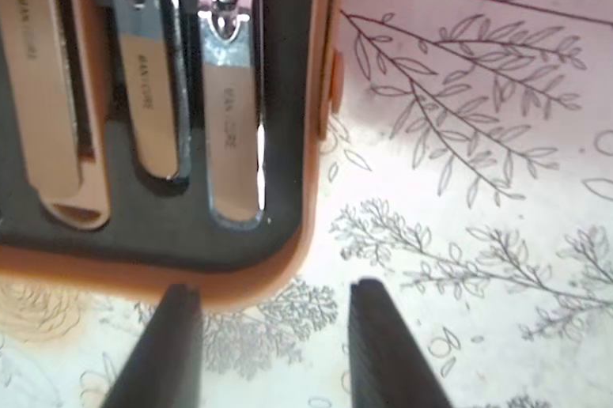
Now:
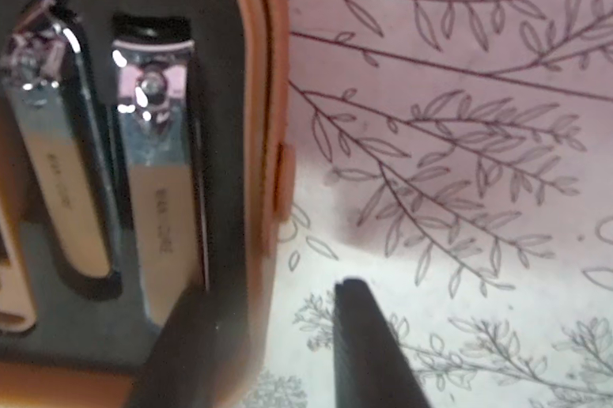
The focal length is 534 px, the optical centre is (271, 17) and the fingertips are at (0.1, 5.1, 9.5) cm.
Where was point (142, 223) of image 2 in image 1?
[212, 119]
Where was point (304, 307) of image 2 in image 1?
[339, 217]
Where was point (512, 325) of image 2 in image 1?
[521, 233]
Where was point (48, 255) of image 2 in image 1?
[127, 153]
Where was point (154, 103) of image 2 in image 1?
[227, 10]
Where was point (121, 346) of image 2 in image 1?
[183, 240]
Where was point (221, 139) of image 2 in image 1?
[285, 45]
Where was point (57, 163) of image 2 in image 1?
[145, 63]
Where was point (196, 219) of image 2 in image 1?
[256, 121]
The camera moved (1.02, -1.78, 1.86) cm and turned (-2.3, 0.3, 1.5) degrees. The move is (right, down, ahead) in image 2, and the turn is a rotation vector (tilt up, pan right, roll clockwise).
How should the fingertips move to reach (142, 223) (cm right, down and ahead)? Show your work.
Match in image 1: (212, 119)
Lens distortion: small
Without the rotation = (212, 119) rotated by (2.3, -0.3, -1.5) degrees = (212, 99)
Disparity in y = 99 - 223 = -124 px
Pixels from centre = 99 - 17 = 82 px
Depth = (focal length · move down - pixels from centre · move ahead) / disparity = (534 · (-1.78) - 82 · 1.86) / (-124) = (-950.52 - 152.52) / (-124) = -1103.04 / (-124) = 8.9 cm
Right of the camera ≈ -2.1 cm
Down from the camera ≈ 3.2 cm
Offset = (right, down, depth) - fingertips = (-2.1, 3.2, 8.9) - (0.1, 5.1, 9.5) = (-2.2, -1.9, -0.6) cm
Between the fingers? no
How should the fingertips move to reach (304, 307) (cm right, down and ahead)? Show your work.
Match in image 1: (339, 217)
Lens distortion: small
Without the rotation = (339, 217) rotated by (2.3, -0.3, -1.5) degrees = (340, 191)
Disparity in y = 191 - 307 = -116 px
Pixels from centre = 191 - 17 = 174 px
Depth = (focal length · move down - pixels from centre · move ahead) / disparity = (534 · (-1.78) - 174 · 1.86) / (-116) = (-950.52 - 323.64) / (-116) = -1274.16 / (-116) = 11.0 cm
Right of the camera ≈ 0.7 cm
Down from the camera ≈ 5.6 cm
Offset = (right, down, depth) - fingertips = (0.7, 5.6, 11.0) - (0.1, 5.1, 9.5) = (0.6, 0.5, 1.5) cm
Between the fingers? maybe
